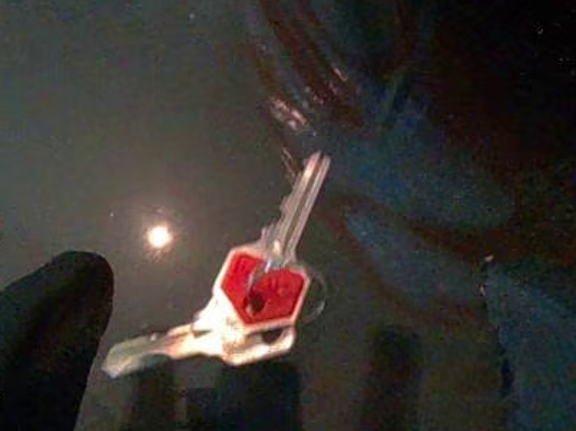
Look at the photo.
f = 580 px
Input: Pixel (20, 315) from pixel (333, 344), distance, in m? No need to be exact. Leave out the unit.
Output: 0.09
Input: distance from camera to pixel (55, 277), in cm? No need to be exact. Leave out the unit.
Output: 8
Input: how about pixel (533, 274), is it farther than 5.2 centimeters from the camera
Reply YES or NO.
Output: YES
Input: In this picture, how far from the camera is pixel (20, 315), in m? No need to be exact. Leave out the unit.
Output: 0.07
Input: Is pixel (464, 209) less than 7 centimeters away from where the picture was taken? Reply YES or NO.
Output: NO
